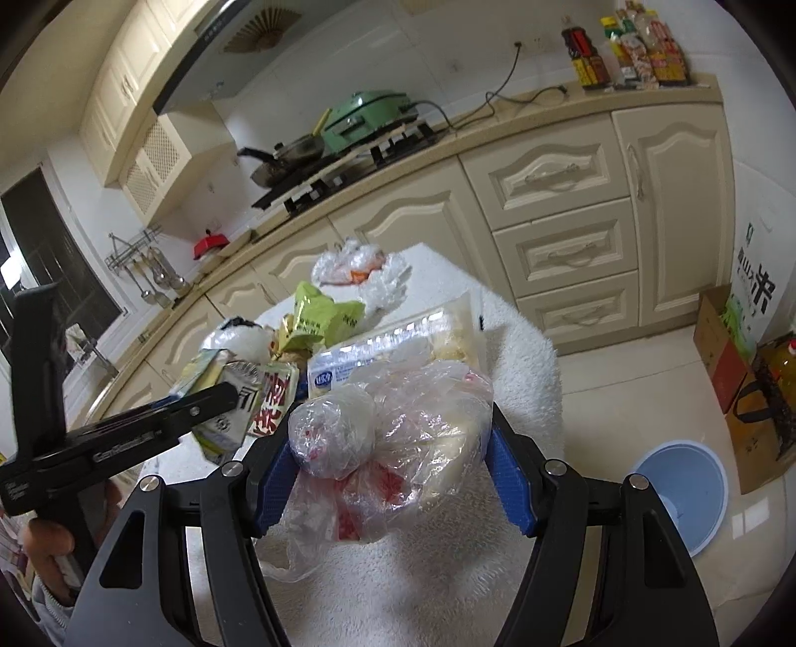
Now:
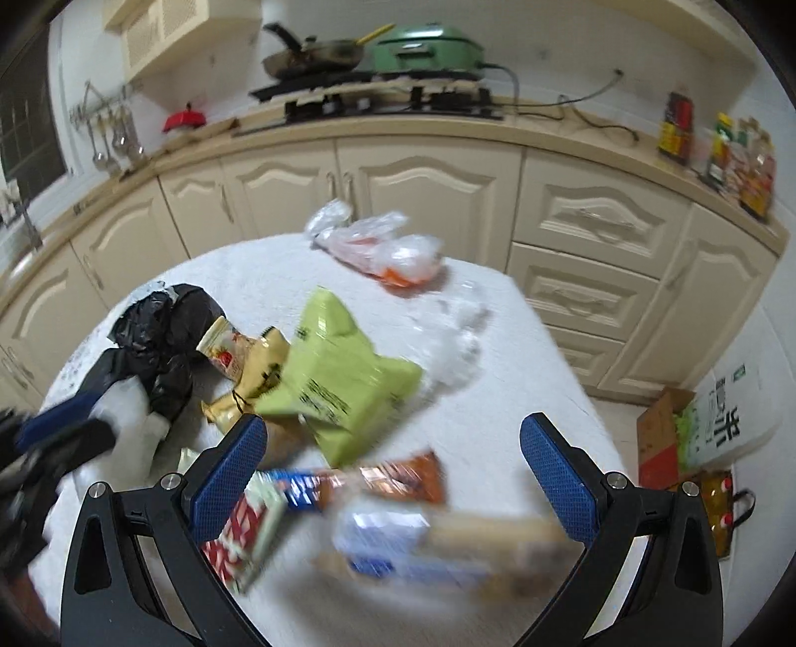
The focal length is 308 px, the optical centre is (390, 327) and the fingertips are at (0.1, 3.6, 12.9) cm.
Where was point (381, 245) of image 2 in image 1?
[347, 262]
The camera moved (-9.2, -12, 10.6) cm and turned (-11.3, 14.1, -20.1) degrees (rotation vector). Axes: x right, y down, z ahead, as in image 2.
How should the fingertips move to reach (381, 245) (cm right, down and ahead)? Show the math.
In image 1: (347, 262)
Lens distortion: small
Without the rotation = (347, 262) rotated by (11.3, -14.1, 20.1) degrees = (301, 163)
Parallax in y = 163 - 245 = -82 px
Pixels from centre = 163 - 327 = -164 px
Depth = (focal length × move down - pixels from centre × move ahead) / parallax = (308 × (-12) - (-164) × 10.6) / (-82) = (-3696 - (-1738.4)) / (-82) = -1957.6 / (-82) = 23.9 cm
Right of the camera = (x - centre x) × depth / focal length = (381 - 390) × 23.9 / 308 = -0.7 cm
Down from the camera = (y - centre y) × depth / focal length = (245 - 327) × 23.9 / 308 = -6.4 cm
From the fingertips = (right, down, depth) - fingertips = (-0.7, -6.4, 23.9) - (0.1, 3.6, 12.9) = (-0.8, -10.0, 11.0) cm
If I closed now, would that point be between the fingertips? no
